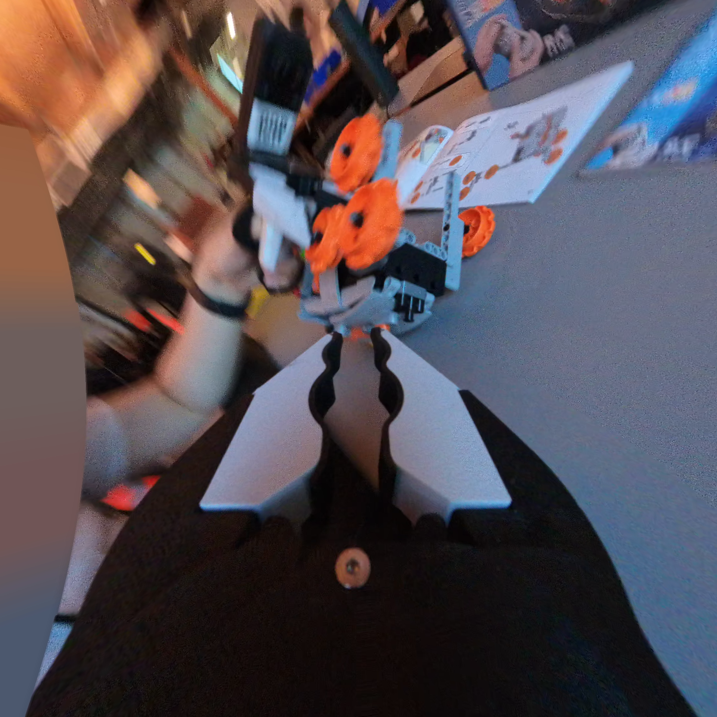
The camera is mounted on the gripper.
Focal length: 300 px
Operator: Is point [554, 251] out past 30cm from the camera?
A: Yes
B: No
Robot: B: No
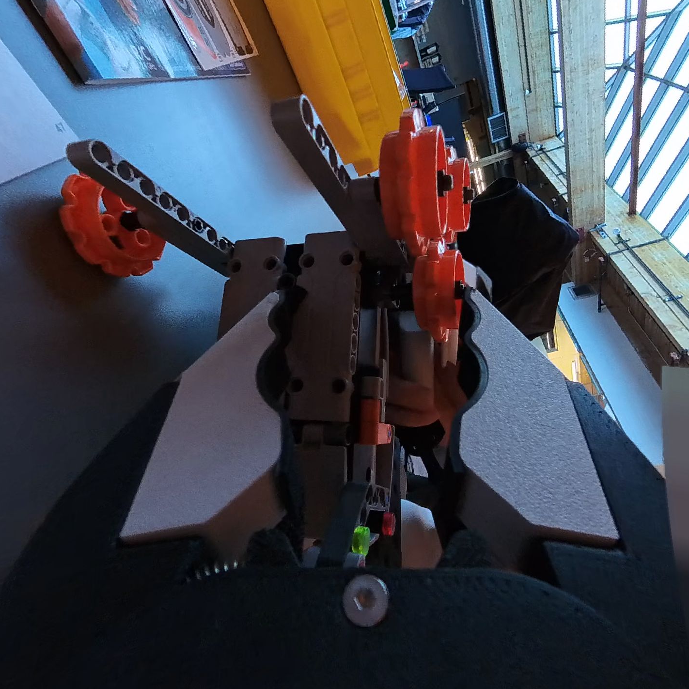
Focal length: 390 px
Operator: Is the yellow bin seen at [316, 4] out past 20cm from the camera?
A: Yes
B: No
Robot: A: Yes
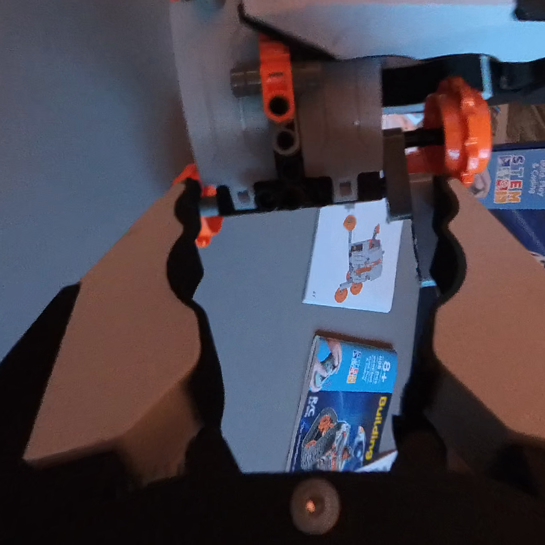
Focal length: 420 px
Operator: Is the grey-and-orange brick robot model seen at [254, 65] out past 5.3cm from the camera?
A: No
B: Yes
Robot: B: Yes
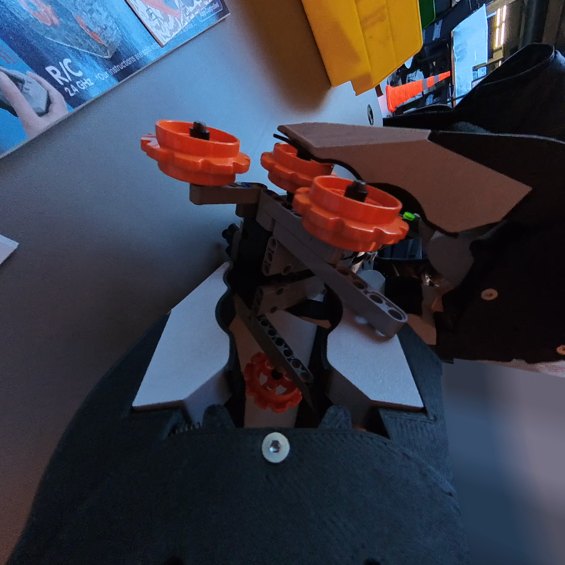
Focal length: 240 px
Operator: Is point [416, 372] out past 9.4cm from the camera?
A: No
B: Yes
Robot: A: No
